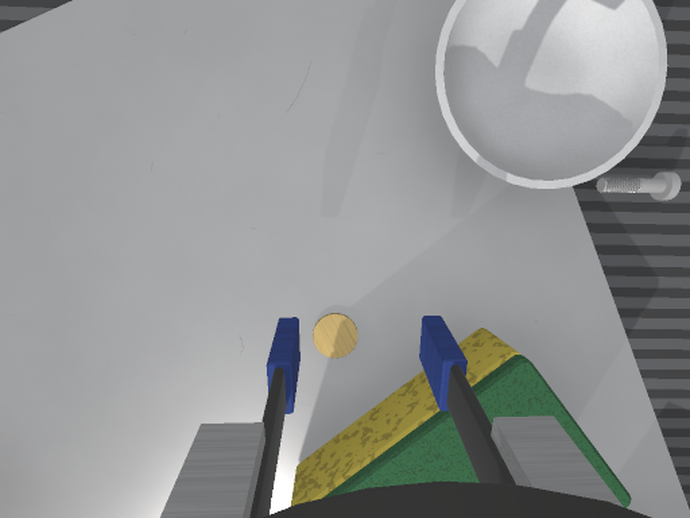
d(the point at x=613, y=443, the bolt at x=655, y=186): 11.4 centimeters.
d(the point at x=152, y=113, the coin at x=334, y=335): 11.6 centimeters.
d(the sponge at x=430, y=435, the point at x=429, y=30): 15.2 centimeters.
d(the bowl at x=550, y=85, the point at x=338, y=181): 9.2 centimeters.
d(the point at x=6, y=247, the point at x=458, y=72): 19.5 centimeters.
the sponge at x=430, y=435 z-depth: 13.0 centimeters.
